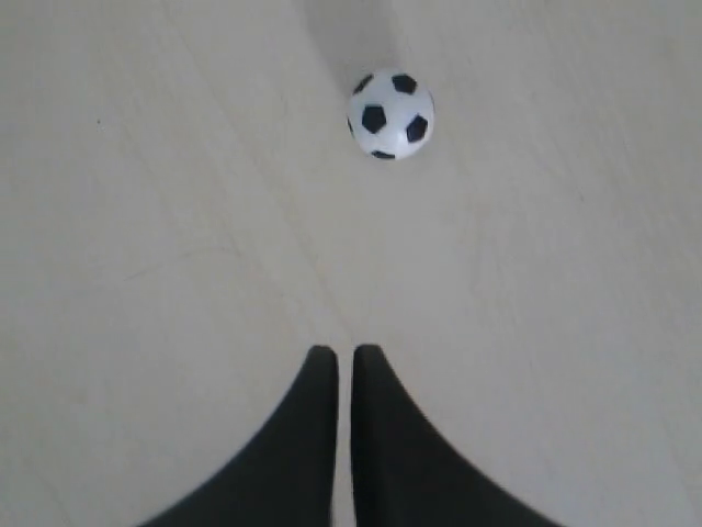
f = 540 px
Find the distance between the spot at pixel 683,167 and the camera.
9.4 inches.
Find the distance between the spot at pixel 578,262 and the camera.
9.5 inches.
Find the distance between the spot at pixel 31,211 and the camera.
9.6 inches.
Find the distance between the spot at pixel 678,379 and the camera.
9.7 inches.
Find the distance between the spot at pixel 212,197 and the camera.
9.5 inches.
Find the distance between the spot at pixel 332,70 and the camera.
9.3 inches.
